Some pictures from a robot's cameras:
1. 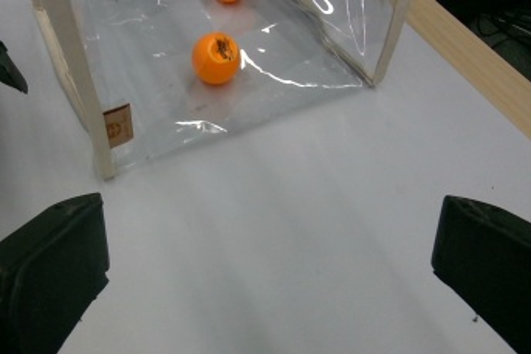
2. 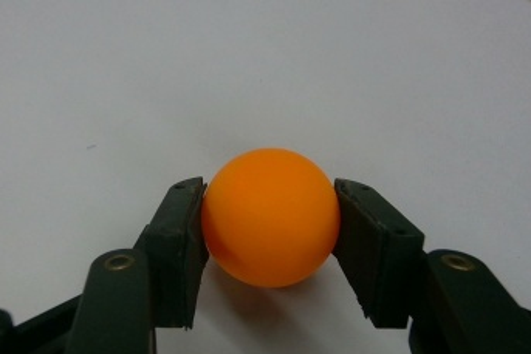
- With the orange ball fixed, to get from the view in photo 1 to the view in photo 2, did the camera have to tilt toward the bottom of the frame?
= no
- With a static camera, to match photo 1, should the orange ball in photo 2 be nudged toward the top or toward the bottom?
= toward the top
